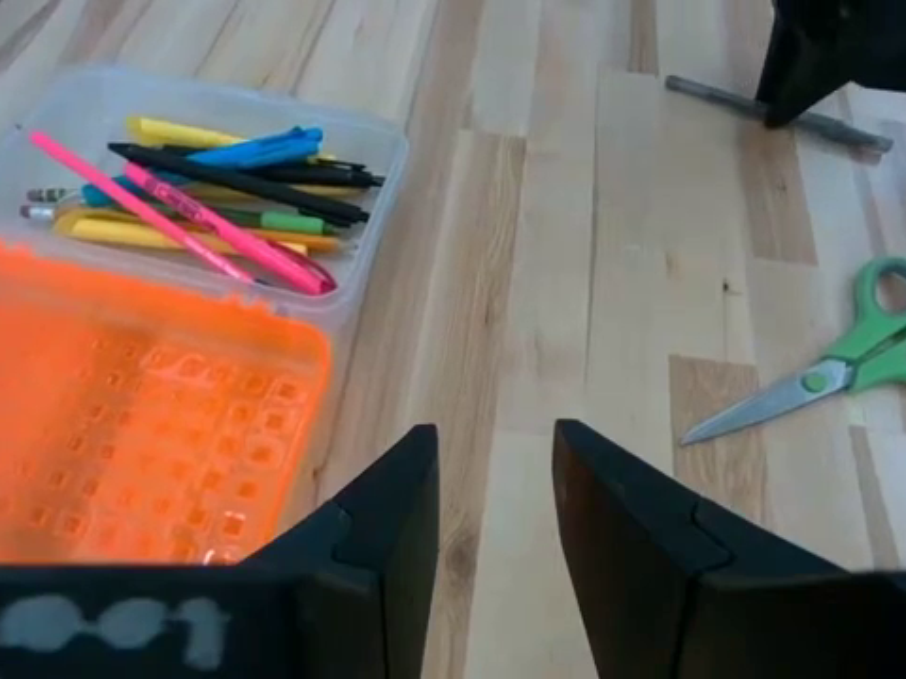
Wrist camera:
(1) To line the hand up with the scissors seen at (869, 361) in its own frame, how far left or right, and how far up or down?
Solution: It's 208 millimetres to the right and 60 millimetres down in the gripper's frame.
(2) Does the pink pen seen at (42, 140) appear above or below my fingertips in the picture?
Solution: In the picture, the pink pen seen at (42, 140) is above the fingertips.
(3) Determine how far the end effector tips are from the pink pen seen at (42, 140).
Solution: I estimate 334 millimetres.
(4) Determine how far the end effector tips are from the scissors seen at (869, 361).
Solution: I estimate 294 millimetres.
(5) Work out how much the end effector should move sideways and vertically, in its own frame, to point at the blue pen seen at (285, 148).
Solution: The sideways and vertical offset from the gripper's axis to the blue pen seen at (285, 148) is 103 millimetres to the left and 43 millimetres up.
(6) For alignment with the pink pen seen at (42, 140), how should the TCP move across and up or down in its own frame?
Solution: The in-plane displacement from the gripper axis to the pink pen seen at (42, 140) amounts to 226 millimetres to the left and 48 millimetres up.
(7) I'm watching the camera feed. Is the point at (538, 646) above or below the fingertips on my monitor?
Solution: The point at (538, 646) appears below the fingertips in the shot.
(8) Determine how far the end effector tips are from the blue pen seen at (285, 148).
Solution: I estimate 290 millimetres.
